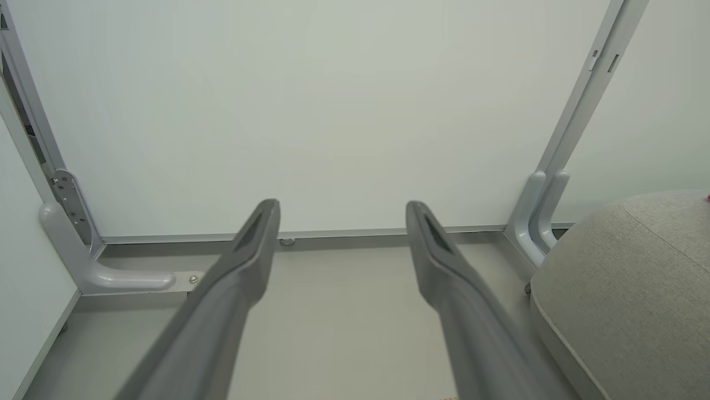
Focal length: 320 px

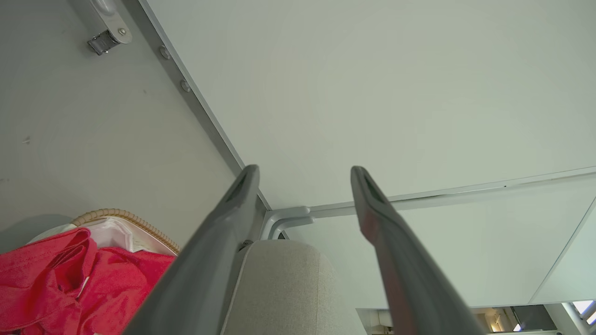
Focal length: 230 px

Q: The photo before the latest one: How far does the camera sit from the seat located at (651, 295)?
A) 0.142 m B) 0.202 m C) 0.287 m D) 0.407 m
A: D)
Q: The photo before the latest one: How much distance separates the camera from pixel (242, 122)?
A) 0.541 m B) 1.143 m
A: A)
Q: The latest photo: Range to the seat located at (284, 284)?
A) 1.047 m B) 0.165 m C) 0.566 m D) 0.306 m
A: C)
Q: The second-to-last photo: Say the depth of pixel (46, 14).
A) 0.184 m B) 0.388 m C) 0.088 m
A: B)
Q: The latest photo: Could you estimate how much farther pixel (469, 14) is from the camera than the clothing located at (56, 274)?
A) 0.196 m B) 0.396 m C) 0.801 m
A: A)
